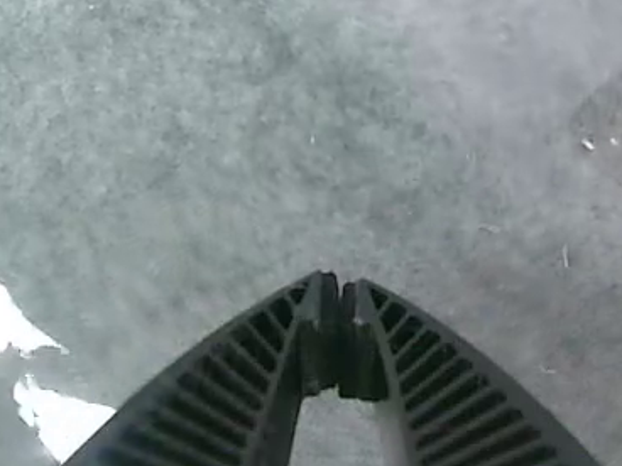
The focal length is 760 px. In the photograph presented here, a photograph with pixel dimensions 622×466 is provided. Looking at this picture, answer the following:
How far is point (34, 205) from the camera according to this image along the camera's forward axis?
17.6 centimetres

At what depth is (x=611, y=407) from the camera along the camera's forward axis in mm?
155

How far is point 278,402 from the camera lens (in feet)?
0.344

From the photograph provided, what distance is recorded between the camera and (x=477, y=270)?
162 mm

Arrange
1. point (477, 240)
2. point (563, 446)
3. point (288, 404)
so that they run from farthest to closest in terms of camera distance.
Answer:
point (477, 240), point (288, 404), point (563, 446)

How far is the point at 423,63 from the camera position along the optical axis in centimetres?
16.9

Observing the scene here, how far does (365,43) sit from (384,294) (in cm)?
7.0

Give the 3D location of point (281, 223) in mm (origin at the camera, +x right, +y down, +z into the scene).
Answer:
(-6, -2, 169)

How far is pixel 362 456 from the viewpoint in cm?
16.1

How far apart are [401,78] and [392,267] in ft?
0.140

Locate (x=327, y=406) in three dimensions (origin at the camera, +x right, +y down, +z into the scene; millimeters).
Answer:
(4, 36, 163)

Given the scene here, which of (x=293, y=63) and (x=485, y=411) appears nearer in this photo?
(x=485, y=411)

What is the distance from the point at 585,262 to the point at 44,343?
11.6 centimetres

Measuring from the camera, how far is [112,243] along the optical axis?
0.173 metres

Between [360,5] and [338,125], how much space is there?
0.095 feet

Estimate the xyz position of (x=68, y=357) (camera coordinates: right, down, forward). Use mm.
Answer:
(-51, 26, 171)

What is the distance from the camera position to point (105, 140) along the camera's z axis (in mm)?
176

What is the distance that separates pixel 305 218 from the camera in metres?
0.168

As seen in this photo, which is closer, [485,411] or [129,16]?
[485,411]

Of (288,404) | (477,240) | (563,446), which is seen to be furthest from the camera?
(477,240)

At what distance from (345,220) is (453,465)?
0.083m

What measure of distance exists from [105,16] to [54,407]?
0.285 ft

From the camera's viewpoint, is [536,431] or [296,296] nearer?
[536,431]
